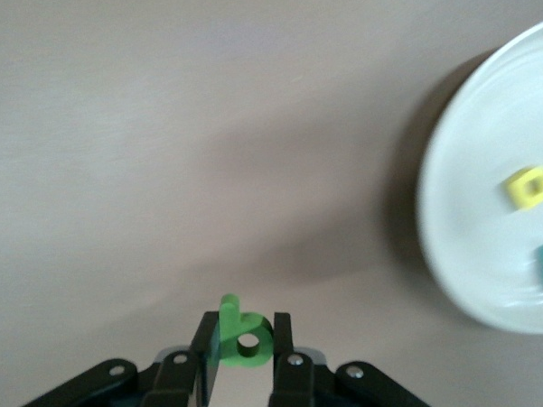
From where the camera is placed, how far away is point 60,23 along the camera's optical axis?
0.193 meters

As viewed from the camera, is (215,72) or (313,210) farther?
(313,210)

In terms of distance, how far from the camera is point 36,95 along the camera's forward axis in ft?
0.655

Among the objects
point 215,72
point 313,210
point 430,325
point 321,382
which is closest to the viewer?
point 321,382

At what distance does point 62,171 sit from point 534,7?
0.301 m

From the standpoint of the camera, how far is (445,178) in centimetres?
21.8

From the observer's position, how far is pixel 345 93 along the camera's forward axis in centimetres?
21.3

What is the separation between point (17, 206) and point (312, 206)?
18.2 centimetres

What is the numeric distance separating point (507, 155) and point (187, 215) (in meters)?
0.209

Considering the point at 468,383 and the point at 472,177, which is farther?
the point at 468,383

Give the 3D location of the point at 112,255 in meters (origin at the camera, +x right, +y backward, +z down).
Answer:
(-0.102, -0.222, 0.034)

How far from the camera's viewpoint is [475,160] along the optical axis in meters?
0.223

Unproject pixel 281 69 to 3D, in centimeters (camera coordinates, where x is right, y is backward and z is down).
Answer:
(0.6, -20.8, -7.9)

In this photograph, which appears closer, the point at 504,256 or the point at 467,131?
the point at 467,131

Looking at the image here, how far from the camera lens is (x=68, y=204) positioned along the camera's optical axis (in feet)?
0.701

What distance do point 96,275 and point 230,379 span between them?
0.388ft

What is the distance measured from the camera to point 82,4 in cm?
19.2

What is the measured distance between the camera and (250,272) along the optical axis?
0.763 feet

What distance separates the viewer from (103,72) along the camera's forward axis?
20.0 cm

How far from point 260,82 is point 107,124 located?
94 millimetres

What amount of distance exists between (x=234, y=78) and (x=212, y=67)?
0.045ft

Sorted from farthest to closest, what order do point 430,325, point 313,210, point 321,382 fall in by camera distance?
point 430,325
point 313,210
point 321,382

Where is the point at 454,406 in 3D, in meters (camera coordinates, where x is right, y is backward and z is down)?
(0.143, -0.270, 0.159)
